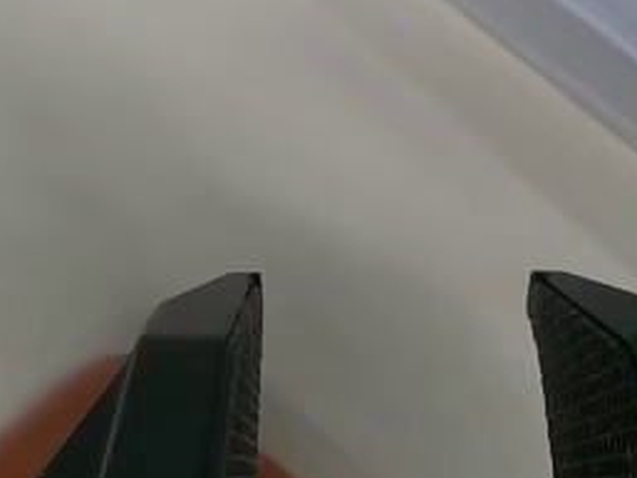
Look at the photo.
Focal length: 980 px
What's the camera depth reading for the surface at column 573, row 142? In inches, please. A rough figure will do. ~8 inches
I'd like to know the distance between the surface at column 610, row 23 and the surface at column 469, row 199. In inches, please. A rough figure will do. ~2 inches
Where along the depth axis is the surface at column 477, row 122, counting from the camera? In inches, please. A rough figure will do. ~8 inches
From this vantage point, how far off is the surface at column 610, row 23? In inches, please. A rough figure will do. ~9 inches
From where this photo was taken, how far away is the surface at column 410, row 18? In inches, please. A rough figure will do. ~9 inches
